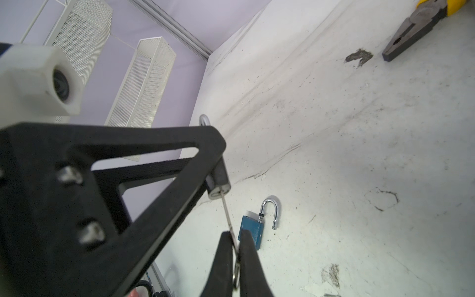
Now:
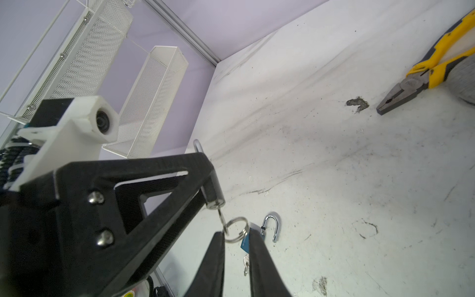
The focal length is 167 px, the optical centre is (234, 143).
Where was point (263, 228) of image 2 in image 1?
[262, 215]
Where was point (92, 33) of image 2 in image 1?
[68, 28]
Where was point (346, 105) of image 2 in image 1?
[346, 61]
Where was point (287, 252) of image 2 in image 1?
[289, 239]
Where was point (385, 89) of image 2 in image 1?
[391, 32]
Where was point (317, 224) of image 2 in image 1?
[322, 202]
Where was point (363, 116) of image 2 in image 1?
[367, 69]
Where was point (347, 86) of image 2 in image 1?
[345, 41]
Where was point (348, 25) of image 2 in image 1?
out of view
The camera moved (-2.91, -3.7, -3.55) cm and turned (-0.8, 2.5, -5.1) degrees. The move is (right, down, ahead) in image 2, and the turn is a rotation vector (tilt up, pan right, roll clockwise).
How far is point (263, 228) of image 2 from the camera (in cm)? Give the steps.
Match in image 1: (262, 215)
Lens distortion: small, but non-square pixels can throw off triangulation
Depth ≈ 28.6 cm
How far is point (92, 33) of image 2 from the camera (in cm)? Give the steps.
Match in image 1: (68, 28)
Lens distortion: small, but non-square pixels can throw off triangulation
Depth ≈ 37.3 cm
